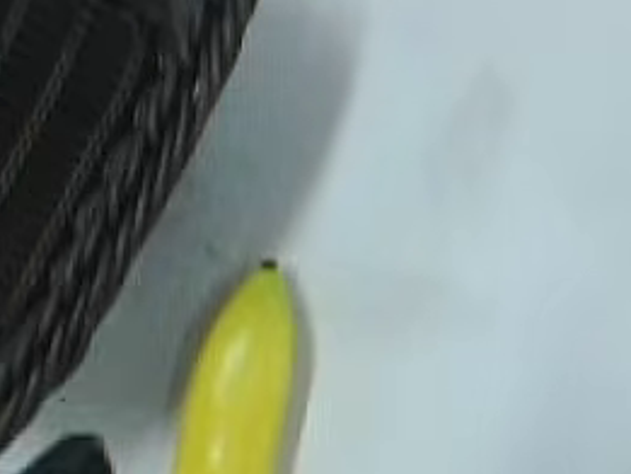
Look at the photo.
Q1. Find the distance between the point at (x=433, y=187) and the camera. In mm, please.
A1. Estimated at 407 millimeters.

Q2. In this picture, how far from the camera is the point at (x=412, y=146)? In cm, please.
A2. Maybe 40.9 centimeters.

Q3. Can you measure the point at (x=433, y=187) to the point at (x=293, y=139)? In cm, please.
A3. Approximately 5.1 centimeters.

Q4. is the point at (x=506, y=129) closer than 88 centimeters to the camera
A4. Yes.

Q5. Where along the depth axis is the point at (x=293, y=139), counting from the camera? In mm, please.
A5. Estimated at 411 millimeters.

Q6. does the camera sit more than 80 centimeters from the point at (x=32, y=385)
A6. No.

